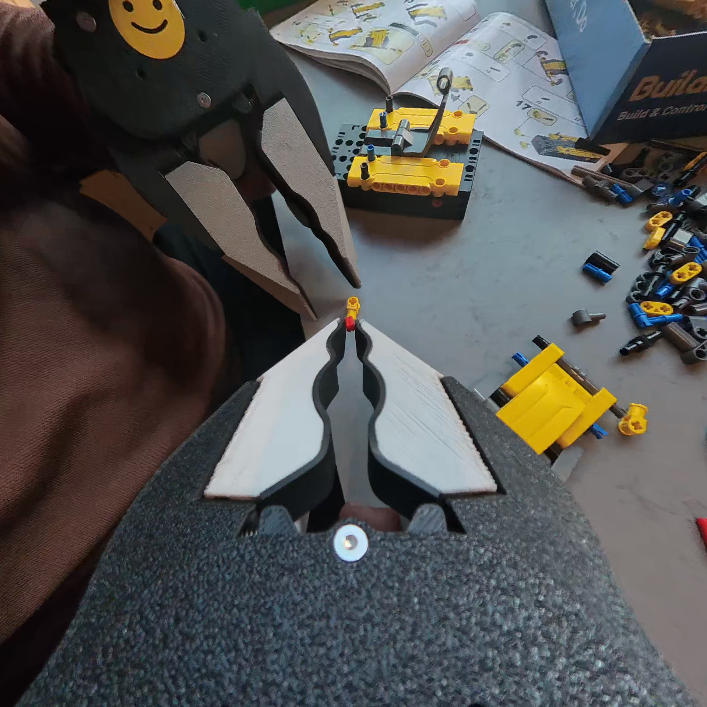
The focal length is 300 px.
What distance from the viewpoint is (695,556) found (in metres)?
0.133

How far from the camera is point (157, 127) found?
0.128 metres

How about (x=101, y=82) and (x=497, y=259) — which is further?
(x=497, y=259)

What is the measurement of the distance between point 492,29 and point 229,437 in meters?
0.393

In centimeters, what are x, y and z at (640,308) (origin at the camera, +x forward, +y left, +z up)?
(17.0, -16.4, 2.6)

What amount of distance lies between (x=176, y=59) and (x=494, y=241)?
19.4cm

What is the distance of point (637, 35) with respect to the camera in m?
0.173

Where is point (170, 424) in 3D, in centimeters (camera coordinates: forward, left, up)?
(20.2, 12.5, -4.9)

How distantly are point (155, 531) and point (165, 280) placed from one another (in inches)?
9.98

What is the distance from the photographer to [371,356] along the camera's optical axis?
0.354 ft

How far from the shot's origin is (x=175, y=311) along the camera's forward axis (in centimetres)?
24.5

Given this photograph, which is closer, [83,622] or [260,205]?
[83,622]

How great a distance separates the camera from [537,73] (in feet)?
0.813

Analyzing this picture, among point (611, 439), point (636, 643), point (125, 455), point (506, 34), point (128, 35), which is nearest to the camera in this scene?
point (636, 643)

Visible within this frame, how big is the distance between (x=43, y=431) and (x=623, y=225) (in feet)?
1.174

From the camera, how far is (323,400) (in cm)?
10.0

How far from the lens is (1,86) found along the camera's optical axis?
0.195 m

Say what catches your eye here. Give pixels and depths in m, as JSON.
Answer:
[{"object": "yellow connector", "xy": [352, 306], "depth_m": 0.192}, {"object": "open booklet", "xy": [440, 46], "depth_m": 0.273}, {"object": "blue box", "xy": [631, 69], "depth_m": 0.177}]
